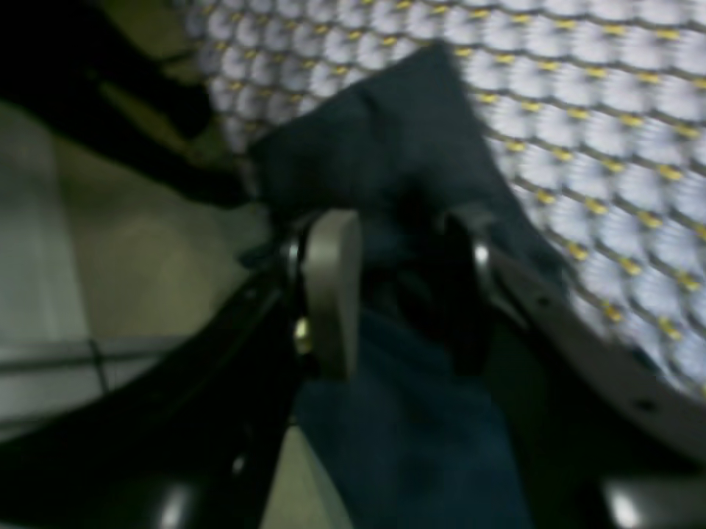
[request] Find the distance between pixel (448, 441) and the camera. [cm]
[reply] 22.8 cm or so.
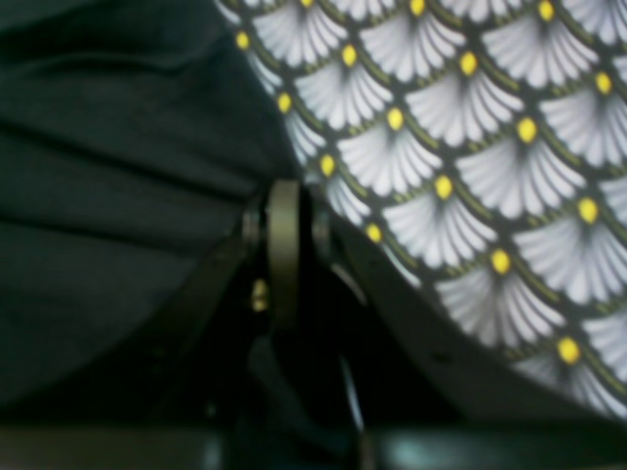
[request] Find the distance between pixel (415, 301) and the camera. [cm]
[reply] 7.3 cm or so.
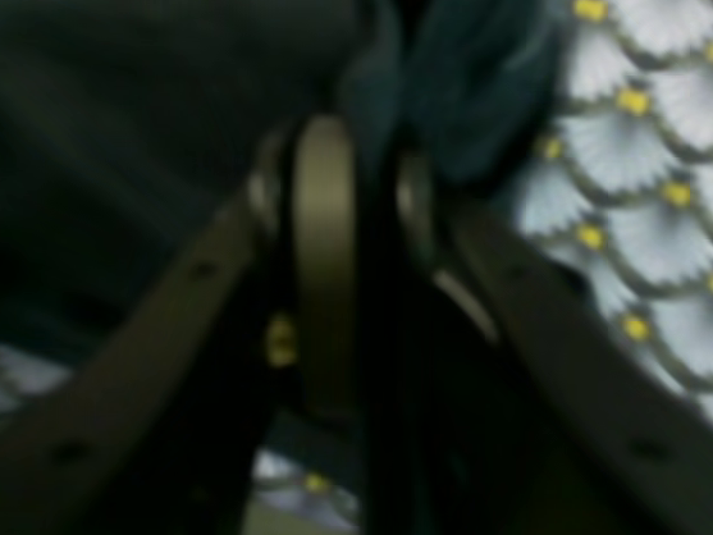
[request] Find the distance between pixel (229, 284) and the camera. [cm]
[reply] 8.4 cm or so.
